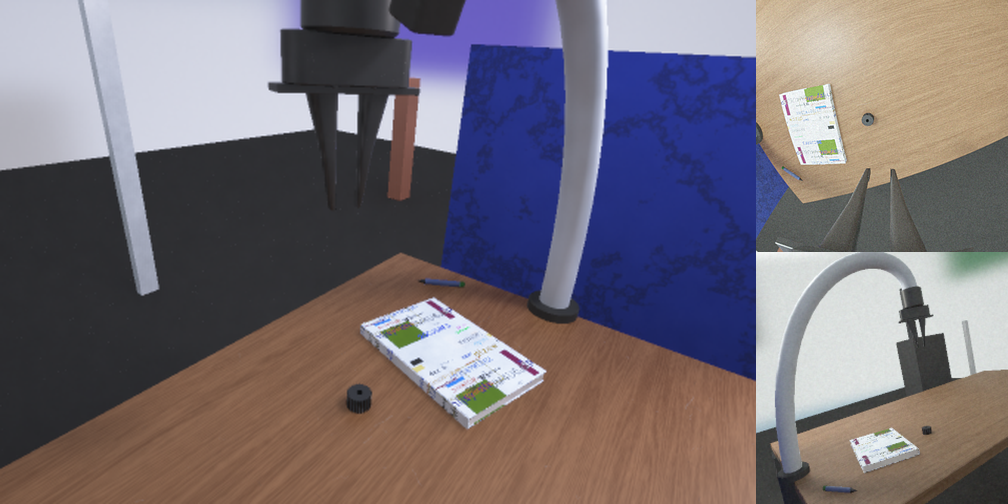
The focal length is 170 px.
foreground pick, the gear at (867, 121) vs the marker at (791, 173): The gear.
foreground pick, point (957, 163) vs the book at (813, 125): The book at (813, 125).
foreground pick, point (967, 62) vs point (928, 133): Point (967, 62).
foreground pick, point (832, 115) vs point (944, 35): Point (944, 35).
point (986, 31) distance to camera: 348 mm.
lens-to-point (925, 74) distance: 409 mm.
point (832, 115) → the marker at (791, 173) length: 303 mm.
